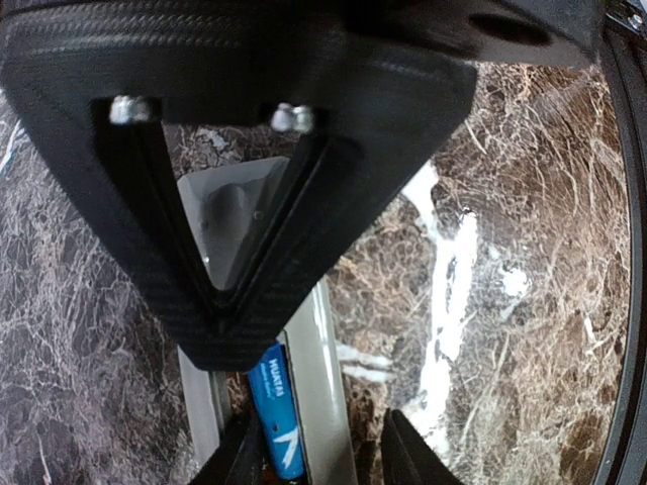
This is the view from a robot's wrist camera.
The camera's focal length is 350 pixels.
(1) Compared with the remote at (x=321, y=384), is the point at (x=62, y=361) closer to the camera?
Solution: no
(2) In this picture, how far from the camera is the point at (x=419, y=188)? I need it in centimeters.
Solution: That's 12.5 centimeters.
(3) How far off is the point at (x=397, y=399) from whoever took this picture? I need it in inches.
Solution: 4.2 inches or so.
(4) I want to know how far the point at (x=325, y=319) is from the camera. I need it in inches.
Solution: The depth is 3.9 inches.
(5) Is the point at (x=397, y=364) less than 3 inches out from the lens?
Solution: no
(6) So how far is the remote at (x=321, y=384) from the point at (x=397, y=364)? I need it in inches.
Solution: Somewhere around 1.3 inches.
